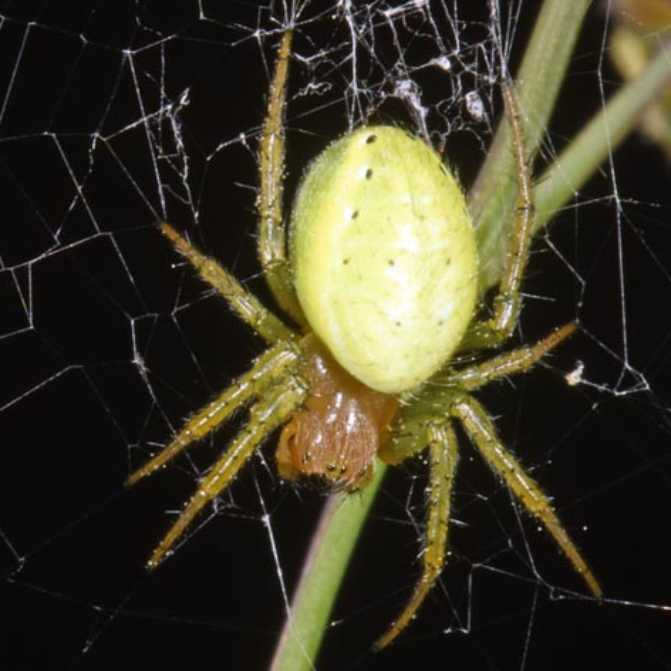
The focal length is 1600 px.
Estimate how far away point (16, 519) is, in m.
0.046
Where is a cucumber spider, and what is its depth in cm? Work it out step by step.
Pixel: (367, 329)
Opposite edges: (290, 34), (388, 640)
Span in pixels = √((388 − 290)² + (640 − 34)²) = 614 px
True span ≈ 1.3 cm
Depth = focal length × true span ÷ span in pixels = 1600 × 1.3 ÷ 614 = 3.4 cm
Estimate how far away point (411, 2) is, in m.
0.038
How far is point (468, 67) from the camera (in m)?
0.037
